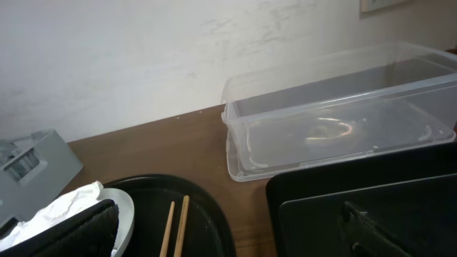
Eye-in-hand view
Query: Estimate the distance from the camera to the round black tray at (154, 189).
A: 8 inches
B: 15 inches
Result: B: 15 inches
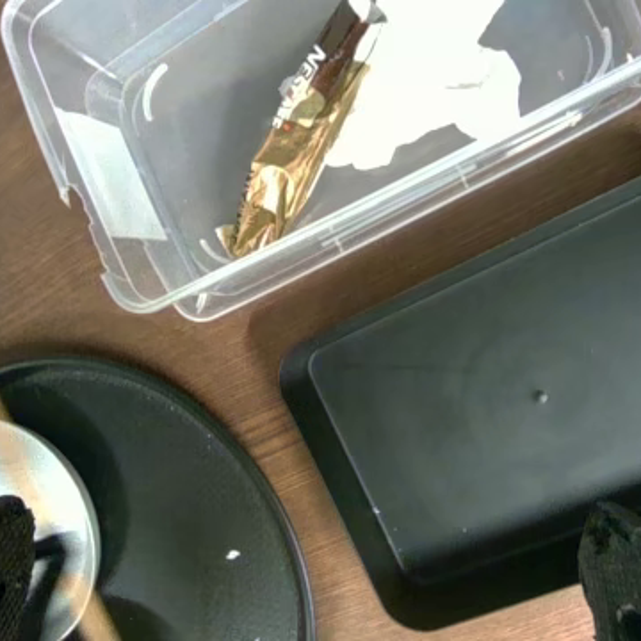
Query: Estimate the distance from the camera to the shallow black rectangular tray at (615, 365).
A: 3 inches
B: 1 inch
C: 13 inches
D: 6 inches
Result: C: 13 inches
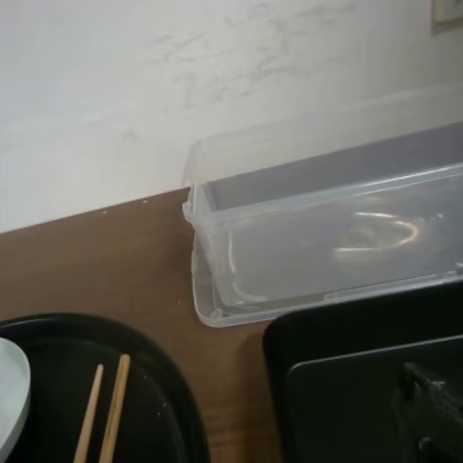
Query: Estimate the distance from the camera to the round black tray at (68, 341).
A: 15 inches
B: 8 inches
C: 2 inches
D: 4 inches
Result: A: 15 inches
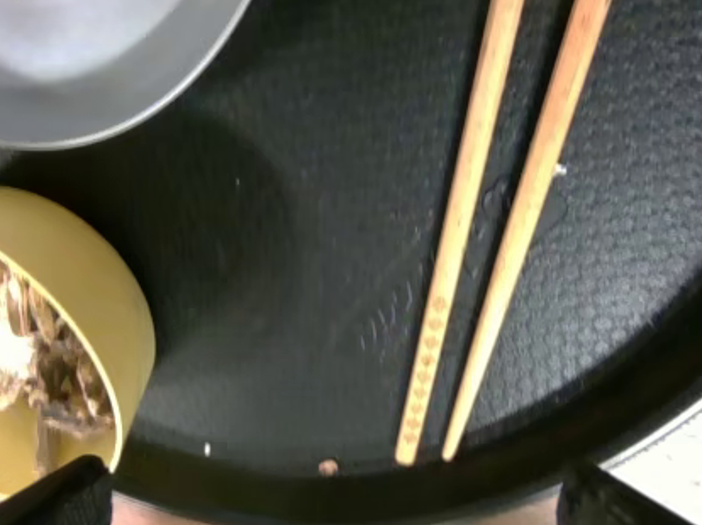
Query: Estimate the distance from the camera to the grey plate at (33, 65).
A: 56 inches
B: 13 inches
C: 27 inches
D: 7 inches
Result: D: 7 inches
